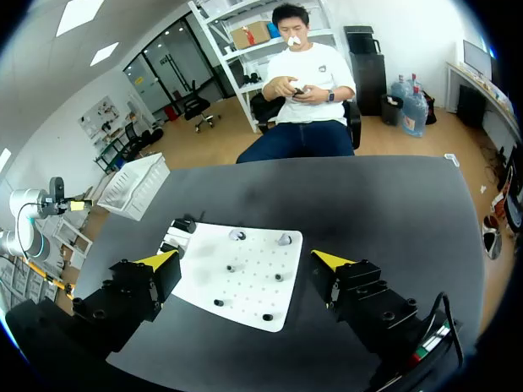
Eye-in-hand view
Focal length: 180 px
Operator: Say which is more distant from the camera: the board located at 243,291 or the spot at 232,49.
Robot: The spot at 232,49.
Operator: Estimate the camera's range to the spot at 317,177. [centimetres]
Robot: 34.2 cm.
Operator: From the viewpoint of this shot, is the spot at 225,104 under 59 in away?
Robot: No.
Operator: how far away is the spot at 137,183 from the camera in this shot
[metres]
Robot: 0.444 m.
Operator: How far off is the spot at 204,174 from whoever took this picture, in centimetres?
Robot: 49.0 cm.
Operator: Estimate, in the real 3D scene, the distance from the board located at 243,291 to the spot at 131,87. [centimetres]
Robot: 512.4 cm.
